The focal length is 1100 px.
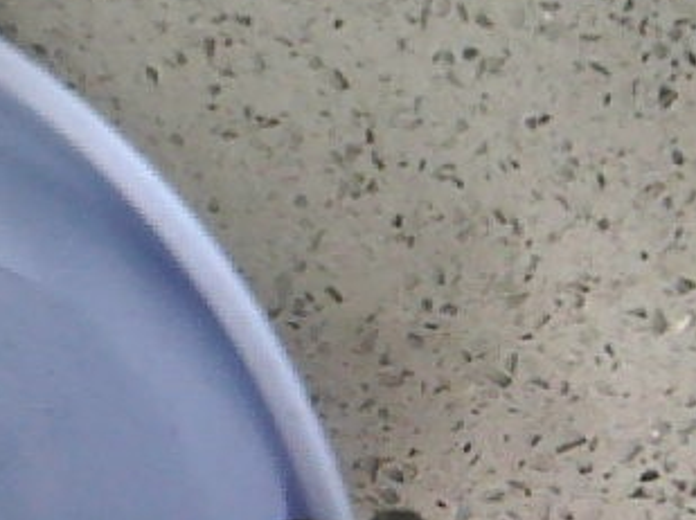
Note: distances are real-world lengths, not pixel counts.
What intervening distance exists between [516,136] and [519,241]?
0.64 inches

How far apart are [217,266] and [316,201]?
0.02 meters

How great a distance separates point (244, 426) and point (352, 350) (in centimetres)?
2.8

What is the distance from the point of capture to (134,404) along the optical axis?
146 millimetres

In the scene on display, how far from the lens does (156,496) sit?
0.15 meters

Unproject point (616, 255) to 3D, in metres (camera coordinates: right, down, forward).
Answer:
(0.041, -0.001, 0.167)

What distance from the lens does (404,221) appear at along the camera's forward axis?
168 mm

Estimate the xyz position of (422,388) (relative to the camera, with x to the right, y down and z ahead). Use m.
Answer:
(0.011, 0.019, 0.165)

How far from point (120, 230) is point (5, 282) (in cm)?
2.0

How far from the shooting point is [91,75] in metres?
0.17

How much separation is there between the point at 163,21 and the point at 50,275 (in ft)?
0.16

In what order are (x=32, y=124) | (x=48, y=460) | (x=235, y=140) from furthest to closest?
1. (x=235, y=140)
2. (x=48, y=460)
3. (x=32, y=124)

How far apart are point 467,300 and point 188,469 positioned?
0.163 ft

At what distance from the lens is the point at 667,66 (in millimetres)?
170

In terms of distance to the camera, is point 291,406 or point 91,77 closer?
point 291,406

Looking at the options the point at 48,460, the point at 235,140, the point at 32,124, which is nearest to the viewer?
the point at 32,124

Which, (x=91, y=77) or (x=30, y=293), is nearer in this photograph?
(x=30, y=293)

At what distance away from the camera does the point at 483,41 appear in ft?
0.56

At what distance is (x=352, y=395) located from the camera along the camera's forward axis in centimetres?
16.5

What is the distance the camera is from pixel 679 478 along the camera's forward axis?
0.535 feet

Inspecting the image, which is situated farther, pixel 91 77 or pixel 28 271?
pixel 91 77

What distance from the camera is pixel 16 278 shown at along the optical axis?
14.5cm

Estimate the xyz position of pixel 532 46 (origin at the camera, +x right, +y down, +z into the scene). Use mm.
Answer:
(28, -33, 171)
